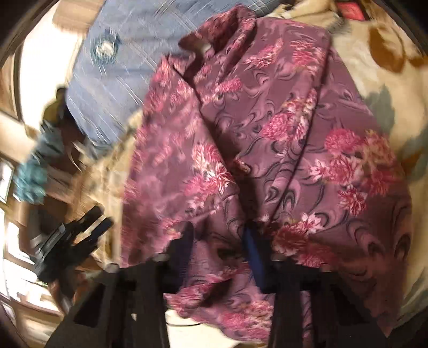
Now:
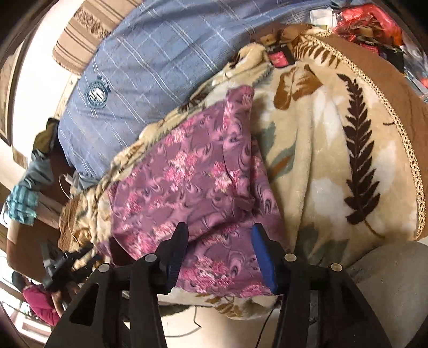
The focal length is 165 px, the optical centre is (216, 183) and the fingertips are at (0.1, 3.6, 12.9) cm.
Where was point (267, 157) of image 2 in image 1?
[390, 141]
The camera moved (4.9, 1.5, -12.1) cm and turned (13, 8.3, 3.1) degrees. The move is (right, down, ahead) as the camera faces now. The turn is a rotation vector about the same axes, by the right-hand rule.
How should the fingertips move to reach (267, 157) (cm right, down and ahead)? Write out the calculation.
Same point in image 1: (390, 141)
Lens distortion: too large to triangulate
Depth: about 21.1 cm
Right of the camera: about 6.9 cm
Down from the camera: about -3.4 cm
From the fingertips = (right, down, depth) - fingertips = (6.9, -3.4, 21.1) - (0.1, 3.6, 12.9) = (6.8, -7.0, 8.2) cm
Would the fingertips close on that exact spot? no
